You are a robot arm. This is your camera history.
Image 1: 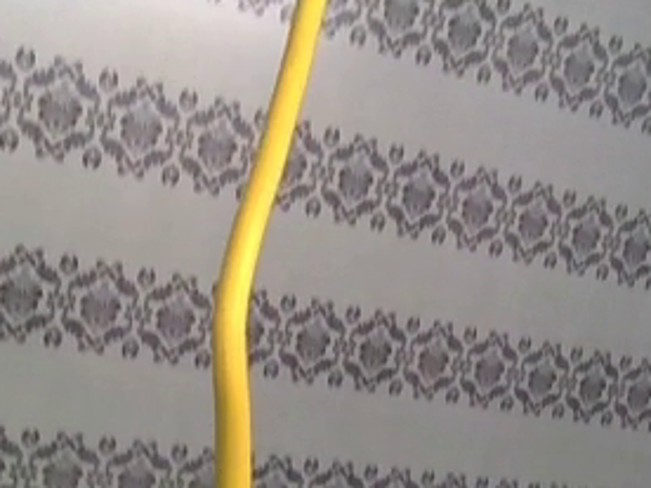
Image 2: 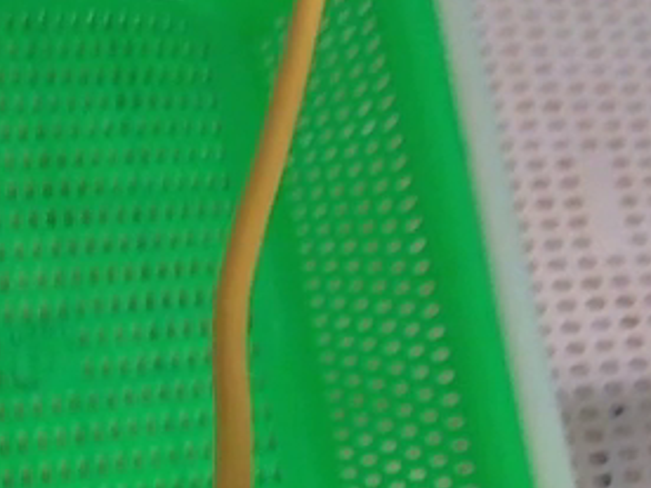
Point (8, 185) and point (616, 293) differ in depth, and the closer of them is point (8, 185).
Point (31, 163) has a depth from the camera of 14 inches.
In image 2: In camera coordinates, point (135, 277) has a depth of 14 inches.
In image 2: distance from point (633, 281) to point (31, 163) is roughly 11 inches
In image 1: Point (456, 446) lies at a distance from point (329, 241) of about 9 inches.
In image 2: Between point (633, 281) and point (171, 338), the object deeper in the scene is point (633, 281).
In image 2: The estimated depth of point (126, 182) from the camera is 14 inches.
